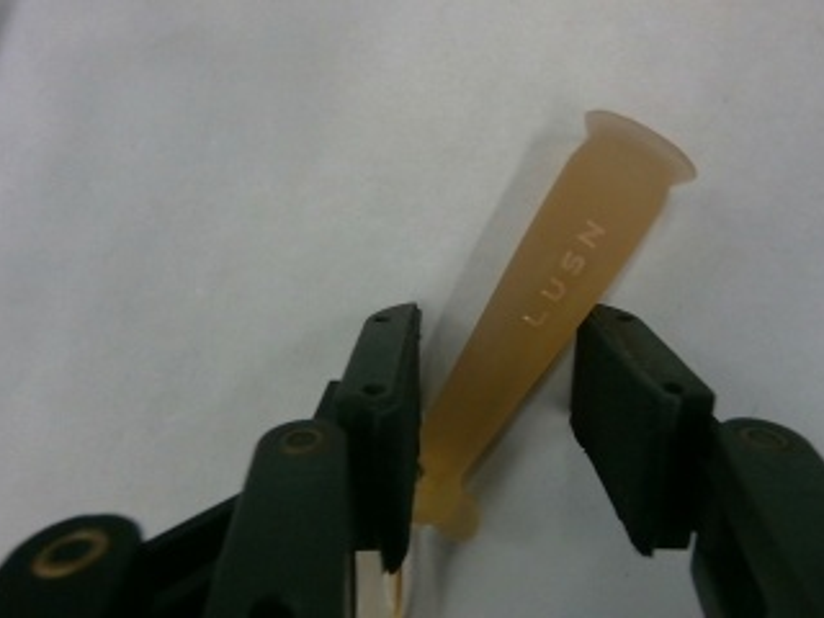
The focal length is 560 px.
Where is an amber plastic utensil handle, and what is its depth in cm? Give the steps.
Location: (603, 204)
Edge pixels: (437, 527), (648, 131)
Size in pixels = √((648 - 437)² + (527 - 131)²) = 449 px
Actual size ≈ 8.6 cm
Depth = focal length × actual size / size in pixels = 560 × 8.6 / 449 = 10.7 cm
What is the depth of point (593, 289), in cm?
9.9
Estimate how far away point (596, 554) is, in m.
0.12
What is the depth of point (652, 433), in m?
0.07
